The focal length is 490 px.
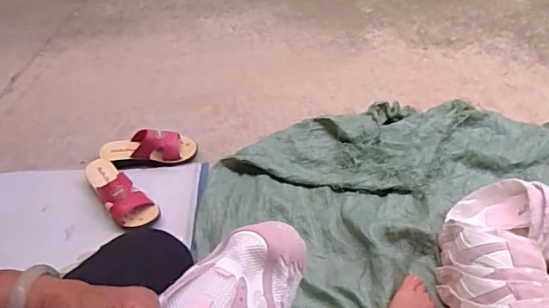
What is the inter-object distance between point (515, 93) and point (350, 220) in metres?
0.62

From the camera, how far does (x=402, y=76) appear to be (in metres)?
1.36

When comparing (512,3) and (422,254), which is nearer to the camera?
(422,254)

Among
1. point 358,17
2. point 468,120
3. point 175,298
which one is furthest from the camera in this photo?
point 358,17

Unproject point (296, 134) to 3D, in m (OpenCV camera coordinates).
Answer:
(0.053, -0.047, 1.180)

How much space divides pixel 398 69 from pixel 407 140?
1.046 feet

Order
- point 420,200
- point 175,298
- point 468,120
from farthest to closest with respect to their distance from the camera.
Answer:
point 468,120 → point 420,200 → point 175,298

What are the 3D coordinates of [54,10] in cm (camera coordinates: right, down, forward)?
(-72.8, -47.4, 162.1)

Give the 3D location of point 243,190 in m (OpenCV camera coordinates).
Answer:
(-0.068, 0.081, 1.082)

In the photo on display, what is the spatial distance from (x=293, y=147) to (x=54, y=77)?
74.1 centimetres

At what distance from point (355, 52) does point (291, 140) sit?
1.383ft

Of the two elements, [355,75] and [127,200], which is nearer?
[127,200]

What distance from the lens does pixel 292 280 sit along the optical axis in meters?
0.55

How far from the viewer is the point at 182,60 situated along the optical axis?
141.3 cm

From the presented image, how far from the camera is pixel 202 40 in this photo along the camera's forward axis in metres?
1.49

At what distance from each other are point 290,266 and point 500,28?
1.26 meters

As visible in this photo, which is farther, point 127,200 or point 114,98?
point 114,98

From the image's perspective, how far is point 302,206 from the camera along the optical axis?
1064 mm

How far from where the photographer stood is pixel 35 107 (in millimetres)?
1315

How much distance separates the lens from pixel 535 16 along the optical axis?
4.967ft

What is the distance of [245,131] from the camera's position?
124.3 cm

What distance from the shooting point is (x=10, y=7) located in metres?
1.67

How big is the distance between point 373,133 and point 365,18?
556mm
